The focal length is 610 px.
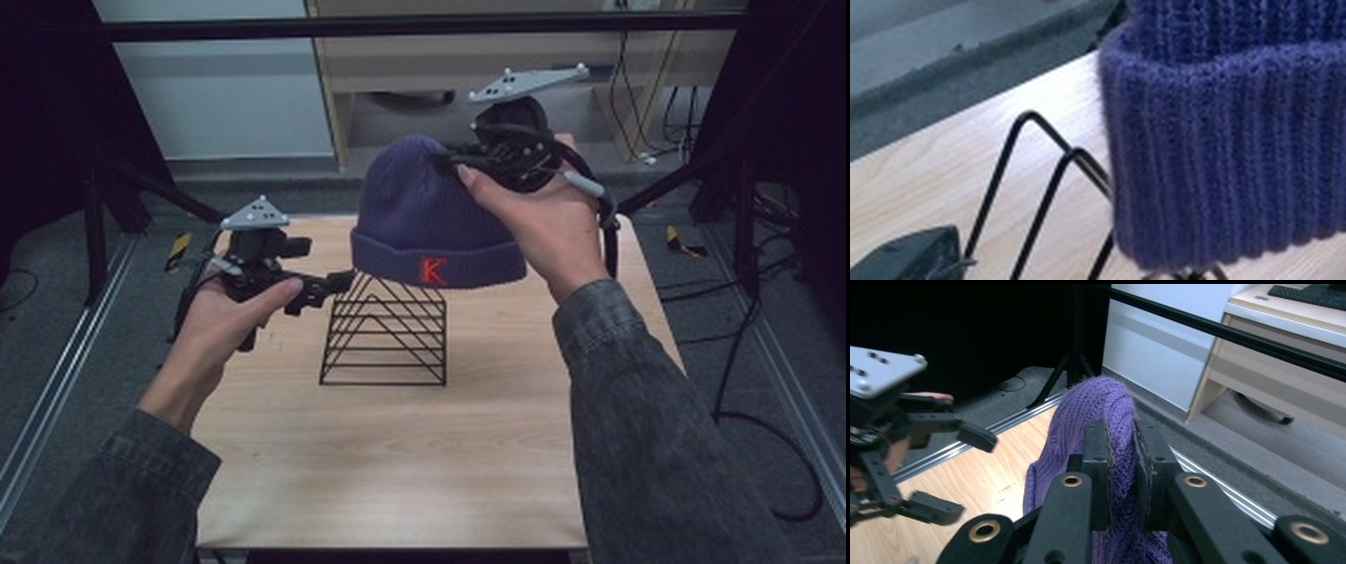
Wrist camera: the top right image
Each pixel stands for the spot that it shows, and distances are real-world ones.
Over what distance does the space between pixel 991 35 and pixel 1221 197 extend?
155.6cm

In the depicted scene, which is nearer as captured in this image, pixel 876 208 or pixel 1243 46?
pixel 1243 46

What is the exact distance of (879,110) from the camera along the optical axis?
1410mm

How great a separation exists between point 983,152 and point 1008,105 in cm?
5.8

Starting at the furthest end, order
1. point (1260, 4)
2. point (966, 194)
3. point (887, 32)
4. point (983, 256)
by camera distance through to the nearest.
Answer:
1. point (887, 32)
2. point (966, 194)
3. point (983, 256)
4. point (1260, 4)

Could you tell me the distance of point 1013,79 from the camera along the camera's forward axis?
150.9 centimetres

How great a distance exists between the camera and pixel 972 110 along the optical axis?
507 mm

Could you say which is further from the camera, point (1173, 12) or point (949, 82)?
point (949, 82)

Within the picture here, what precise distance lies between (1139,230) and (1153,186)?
1.3 centimetres

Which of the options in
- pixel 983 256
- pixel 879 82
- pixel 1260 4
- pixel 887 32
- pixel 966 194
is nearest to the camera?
pixel 1260 4

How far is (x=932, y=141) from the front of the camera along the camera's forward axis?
0.480m

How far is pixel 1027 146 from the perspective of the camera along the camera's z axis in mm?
476

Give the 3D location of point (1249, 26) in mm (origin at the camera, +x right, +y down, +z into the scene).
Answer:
(31, -23, 126)

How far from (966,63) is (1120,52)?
1.461 m

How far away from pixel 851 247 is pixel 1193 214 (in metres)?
0.325

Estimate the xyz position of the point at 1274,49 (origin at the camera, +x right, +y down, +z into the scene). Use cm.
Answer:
(3.7, -1.9, 12.7)

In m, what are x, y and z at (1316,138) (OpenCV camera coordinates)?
(0.049, 0.000, 0.133)

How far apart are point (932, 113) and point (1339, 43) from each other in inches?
52.94

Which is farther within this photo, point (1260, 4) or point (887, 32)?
point (887, 32)

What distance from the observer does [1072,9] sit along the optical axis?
1.734 m

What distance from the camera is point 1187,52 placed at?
128 mm

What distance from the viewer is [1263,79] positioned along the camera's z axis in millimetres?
126

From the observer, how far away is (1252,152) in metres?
0.133
